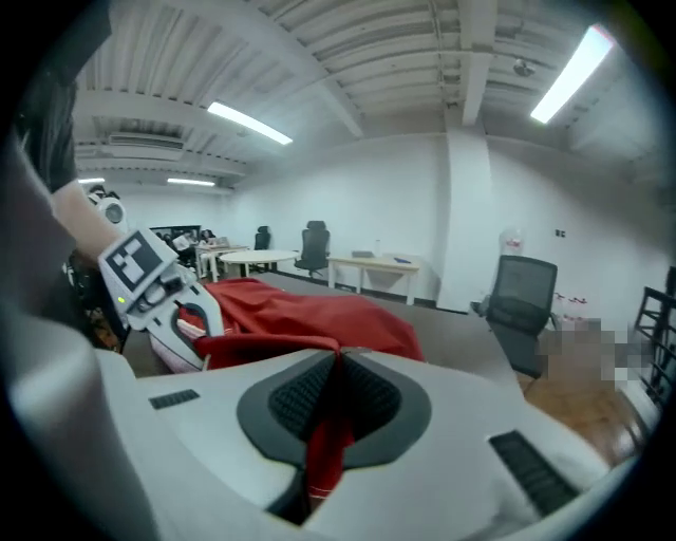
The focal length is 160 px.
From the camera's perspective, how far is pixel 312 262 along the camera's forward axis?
2.733 m

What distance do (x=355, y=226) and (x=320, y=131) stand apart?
6.437 ft

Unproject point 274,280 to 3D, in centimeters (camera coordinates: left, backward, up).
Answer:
(37.5, -88.9, -7.7)

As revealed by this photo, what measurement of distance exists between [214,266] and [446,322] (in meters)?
3.365

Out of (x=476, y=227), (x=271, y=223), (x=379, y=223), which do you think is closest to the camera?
(x=476, y=227)

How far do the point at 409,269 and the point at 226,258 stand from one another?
1960mm

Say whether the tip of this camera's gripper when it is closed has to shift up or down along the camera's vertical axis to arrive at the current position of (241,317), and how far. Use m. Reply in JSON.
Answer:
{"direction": "down", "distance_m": 0.107}

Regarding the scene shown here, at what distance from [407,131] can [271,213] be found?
3.242 meters

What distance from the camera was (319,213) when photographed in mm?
2933

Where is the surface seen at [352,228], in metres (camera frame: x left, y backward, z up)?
(-0.241, -2.675, 0.664)

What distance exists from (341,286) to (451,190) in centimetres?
234.2

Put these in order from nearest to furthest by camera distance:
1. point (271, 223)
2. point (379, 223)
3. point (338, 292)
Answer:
point (338, 292), point (379, 223), point (271, 223)

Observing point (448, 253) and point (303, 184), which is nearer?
point (448, 253)

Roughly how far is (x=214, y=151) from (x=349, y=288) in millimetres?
4295

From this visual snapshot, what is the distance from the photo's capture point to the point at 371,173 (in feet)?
7.577

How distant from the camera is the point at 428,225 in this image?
6.847 feet

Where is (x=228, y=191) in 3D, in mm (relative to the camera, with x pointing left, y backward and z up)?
(3524, -4228, 2433)

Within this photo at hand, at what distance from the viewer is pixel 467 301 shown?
6.074ft

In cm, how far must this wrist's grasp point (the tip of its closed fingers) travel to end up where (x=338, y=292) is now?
63.7

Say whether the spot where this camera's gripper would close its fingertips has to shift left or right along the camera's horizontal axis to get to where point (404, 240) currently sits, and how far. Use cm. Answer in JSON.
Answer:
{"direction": "right", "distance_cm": 101.2}

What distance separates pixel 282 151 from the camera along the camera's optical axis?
278.8cm

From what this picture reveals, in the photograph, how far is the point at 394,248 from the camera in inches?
94.52

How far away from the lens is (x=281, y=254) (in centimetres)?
199.4

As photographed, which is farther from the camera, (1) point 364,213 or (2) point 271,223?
(2) point 271,223

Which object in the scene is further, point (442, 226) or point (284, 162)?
point (284, 162)

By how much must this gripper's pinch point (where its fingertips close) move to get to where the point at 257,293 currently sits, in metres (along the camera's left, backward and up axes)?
(0.334, -0.514, -0.056)

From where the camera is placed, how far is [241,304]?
0.520 m
